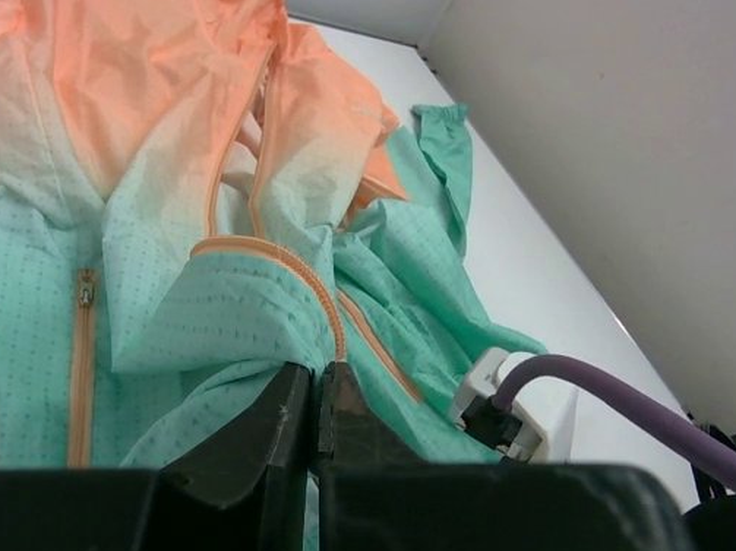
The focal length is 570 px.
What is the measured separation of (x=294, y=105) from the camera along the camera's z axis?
50.6 centimetres

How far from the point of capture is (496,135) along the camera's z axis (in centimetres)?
89.7

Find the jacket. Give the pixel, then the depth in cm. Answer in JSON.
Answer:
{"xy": [160, 171], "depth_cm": 39.3}

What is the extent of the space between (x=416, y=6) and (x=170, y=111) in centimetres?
59.0

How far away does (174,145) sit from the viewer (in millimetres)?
415

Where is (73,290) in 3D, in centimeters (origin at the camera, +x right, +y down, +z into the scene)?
(-17.3, 0.8, 32.7)

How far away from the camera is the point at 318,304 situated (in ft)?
0.532

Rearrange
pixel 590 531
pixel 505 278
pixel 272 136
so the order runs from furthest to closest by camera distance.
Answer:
pixel 505 278 > pixel 272 136 > pixel 590 531

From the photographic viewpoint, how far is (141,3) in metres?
0.491

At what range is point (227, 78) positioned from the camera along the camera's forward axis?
49.5 cm

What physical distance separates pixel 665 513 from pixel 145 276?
330 millimetres

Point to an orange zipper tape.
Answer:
(331, 310)

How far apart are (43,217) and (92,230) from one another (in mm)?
31

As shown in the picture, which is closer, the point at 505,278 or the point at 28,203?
the point at 28,203

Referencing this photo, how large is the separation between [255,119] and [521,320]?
12.84 inches

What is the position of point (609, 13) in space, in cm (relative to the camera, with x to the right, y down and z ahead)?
(30.8, -33.4, 76.1)

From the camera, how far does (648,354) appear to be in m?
0.780

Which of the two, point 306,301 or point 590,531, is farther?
point 306,301

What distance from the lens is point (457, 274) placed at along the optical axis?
0.482 m
